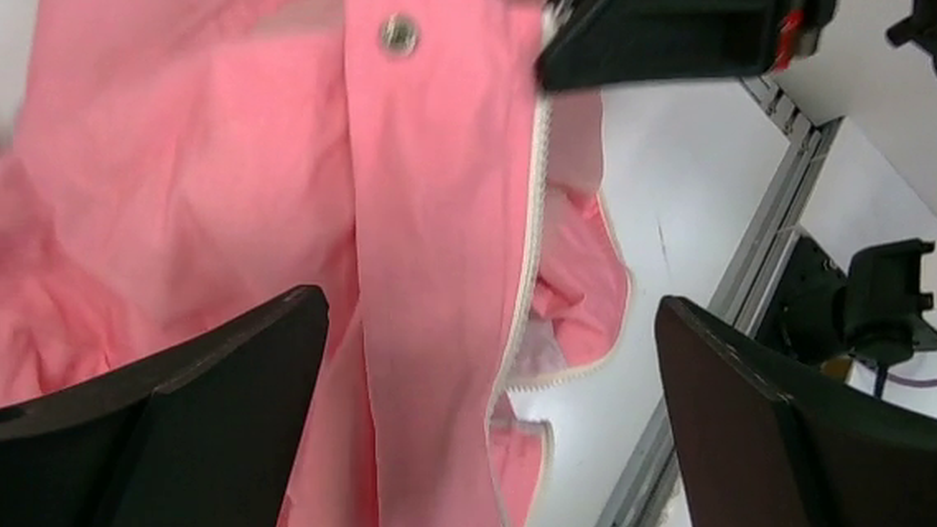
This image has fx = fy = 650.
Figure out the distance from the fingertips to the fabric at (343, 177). The fabric at (343, 177) is 7.5 cm away.
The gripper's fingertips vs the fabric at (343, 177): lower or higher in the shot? The gripper's fingertips are lower in the shot.
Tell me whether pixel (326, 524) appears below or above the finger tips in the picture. Pixel (326, 524) appears below the finger tips in the picture.
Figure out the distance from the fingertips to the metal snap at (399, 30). The metal snap at (399, 30) is 8.3 cm away.
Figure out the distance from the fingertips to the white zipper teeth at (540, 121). The white zipper teeth at (540, 121) is 7.2 cm away.
